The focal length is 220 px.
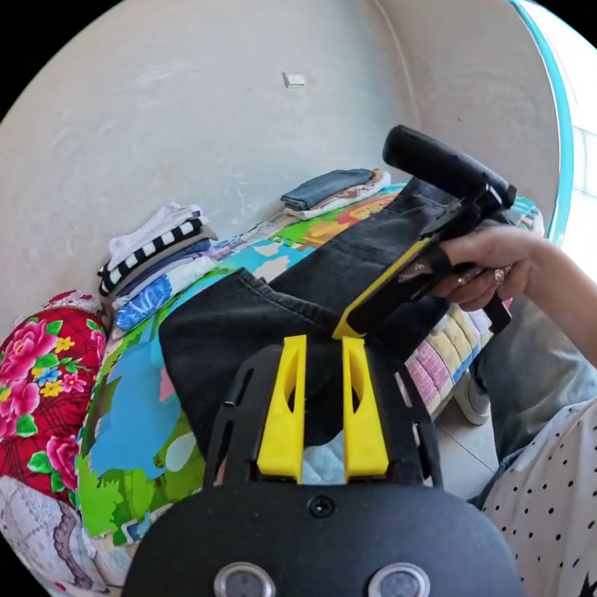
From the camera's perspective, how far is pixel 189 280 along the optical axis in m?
0.851

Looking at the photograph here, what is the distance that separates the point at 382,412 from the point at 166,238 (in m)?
0.958

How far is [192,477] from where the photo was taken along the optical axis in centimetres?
22.8

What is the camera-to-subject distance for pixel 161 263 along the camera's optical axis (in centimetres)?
81.0

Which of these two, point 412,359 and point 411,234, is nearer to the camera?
point 412,359

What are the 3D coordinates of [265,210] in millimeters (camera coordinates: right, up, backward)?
(-217, 558, -1340)

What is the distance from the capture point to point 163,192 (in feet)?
3.320

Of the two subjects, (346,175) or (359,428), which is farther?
(346,175)

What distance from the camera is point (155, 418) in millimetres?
339

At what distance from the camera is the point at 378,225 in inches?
22.77

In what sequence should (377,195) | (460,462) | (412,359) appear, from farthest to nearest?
(377,195) > (460,462) > (412,359)

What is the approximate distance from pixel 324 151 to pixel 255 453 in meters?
1.672

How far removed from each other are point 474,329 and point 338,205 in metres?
0.873

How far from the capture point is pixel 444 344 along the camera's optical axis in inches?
11.42

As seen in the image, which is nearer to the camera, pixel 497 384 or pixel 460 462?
pixel 497 384

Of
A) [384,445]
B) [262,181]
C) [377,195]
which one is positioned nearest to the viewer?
[384,445]

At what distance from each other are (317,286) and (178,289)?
0.652 metres

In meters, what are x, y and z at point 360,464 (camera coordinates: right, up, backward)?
(0.018, -0.051, -0.052)

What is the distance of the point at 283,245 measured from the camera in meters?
0.818

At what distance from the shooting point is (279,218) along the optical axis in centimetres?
126.4

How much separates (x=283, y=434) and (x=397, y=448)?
39mm

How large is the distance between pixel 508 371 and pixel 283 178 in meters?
1.464

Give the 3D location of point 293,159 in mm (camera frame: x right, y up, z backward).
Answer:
(-58, 895, -1273)
